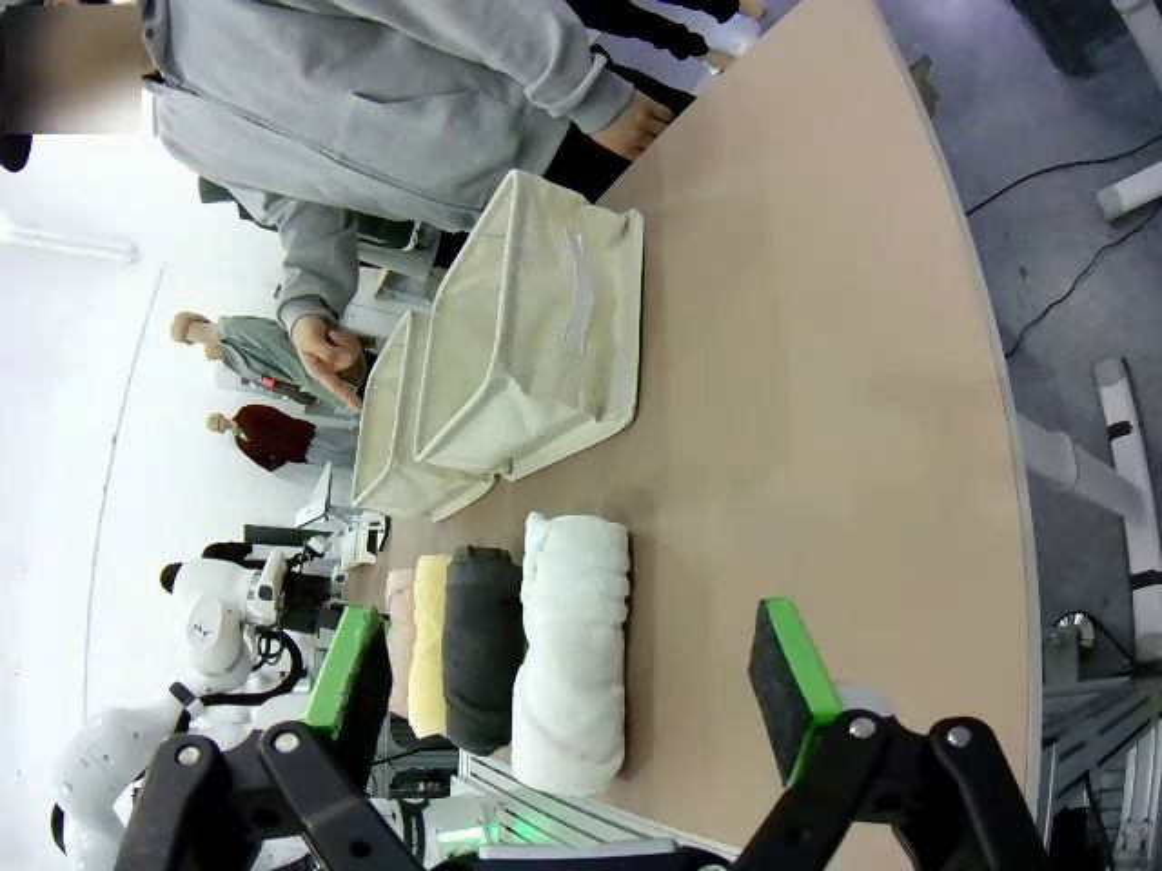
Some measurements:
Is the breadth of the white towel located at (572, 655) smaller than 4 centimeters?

no

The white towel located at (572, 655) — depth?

Maybe 46.1 centimeters.

